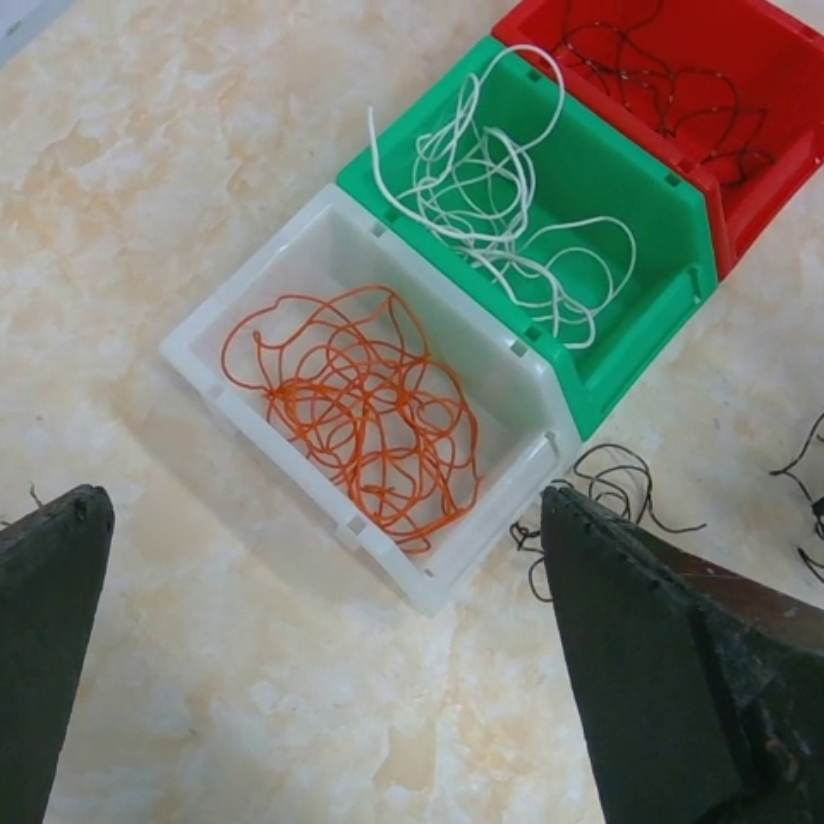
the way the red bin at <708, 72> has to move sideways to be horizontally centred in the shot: left.
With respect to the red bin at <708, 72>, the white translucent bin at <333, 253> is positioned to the left in the frame.
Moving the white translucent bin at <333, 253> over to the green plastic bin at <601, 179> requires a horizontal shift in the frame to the right.
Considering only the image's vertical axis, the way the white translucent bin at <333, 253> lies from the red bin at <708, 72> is down.
